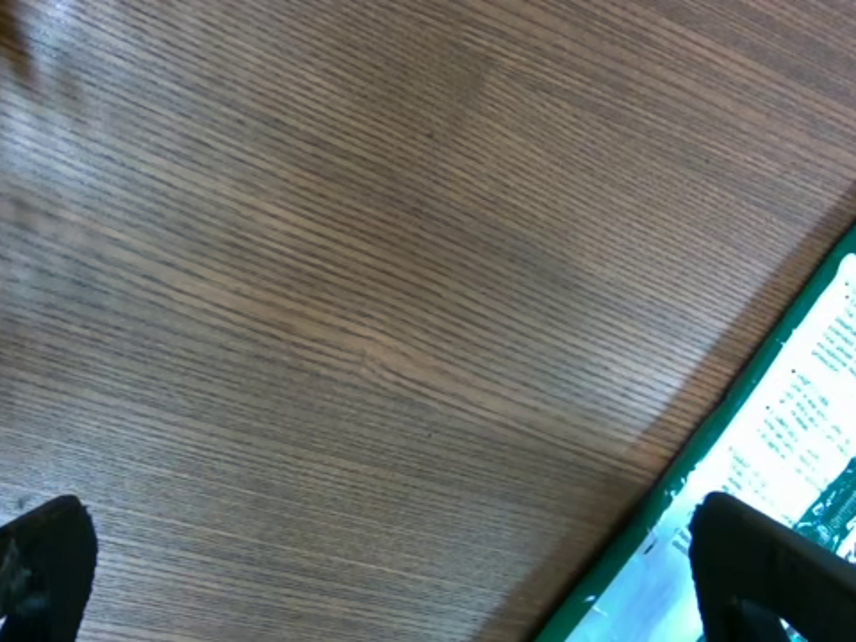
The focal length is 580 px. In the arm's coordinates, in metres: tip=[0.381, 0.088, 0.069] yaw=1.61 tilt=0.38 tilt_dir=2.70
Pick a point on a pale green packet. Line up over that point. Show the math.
Pale green packet: at (844, 389)
Spot straight below the gripper: (344, 400)
Offset right in the image ≈ 0.177 m
Offset up in the image ≈ -0.002 m
Image right, in the arm's axes = (cos(yaw), sin(yaw)) = (cos(1.61), sin(1.61)) = (-0.039, 0.999)
Image up, in the arm's axes = (-sin(yaw), cos(yaw)) = (-0.999, -0.039)
Move = offset right × image right + offset up × image up = 0.177 × (-0.039, 0.999) + (-0.002) × (-0.999, -0.039) = (-0.005, 0.177) m
New position = tip + move = (0.381, 0.088) + (-0.005, 0.177) = (0.376, 0.265) m
Distance to move = √((-0.005)² + 0.177²) = 0.177 m
Already lined up (within 0.02 m)? 0.177 ≥ 0.02, so no
